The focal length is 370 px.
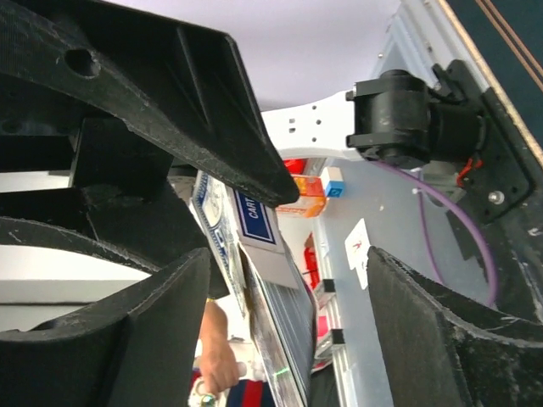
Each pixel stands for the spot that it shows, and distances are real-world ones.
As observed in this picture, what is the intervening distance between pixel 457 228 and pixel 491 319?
0.389 m

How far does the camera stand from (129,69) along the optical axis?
0.426 feet

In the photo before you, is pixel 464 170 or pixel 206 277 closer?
pixel 206 277

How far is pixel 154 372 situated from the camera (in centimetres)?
9.0

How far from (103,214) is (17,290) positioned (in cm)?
261.9

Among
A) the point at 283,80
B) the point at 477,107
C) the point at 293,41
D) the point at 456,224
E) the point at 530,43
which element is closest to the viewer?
the point at 530,43

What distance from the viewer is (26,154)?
0.170m

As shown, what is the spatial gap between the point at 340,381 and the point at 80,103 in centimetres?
73.1

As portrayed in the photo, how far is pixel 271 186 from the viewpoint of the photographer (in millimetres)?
126

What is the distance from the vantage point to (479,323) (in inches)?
2.81

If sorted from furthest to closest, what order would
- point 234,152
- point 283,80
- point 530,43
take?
point 283,80, point 530,43, point 234,152

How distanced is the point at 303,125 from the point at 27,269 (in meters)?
2.506

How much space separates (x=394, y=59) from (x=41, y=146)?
0.557 m

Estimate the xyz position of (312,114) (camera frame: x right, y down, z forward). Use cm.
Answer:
(4.3, -9.2, 38.2)

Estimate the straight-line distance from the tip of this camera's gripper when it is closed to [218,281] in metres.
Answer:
0.039

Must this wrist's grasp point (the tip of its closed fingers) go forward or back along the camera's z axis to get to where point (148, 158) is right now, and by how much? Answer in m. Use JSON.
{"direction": "forward", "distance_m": 0.043}

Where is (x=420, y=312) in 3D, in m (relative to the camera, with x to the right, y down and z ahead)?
(0.035, 0.026, 0.085)

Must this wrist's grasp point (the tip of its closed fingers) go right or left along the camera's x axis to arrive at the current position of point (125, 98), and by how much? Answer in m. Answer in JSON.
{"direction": "left", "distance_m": 0.051}

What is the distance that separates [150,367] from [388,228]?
53.6 cm

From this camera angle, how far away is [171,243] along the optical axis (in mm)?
179

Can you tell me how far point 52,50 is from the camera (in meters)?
0.110

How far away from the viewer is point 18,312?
226.7 cm

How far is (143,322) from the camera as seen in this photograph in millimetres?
83

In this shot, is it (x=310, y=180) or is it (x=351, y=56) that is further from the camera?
(x=310, y=180)

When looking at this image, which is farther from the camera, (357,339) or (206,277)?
(357,339)

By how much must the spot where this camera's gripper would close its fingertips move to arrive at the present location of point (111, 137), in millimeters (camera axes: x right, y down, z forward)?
(-78, -58, 23)

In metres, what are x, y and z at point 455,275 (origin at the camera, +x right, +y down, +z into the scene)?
(0.217, 0.086, 0.422)
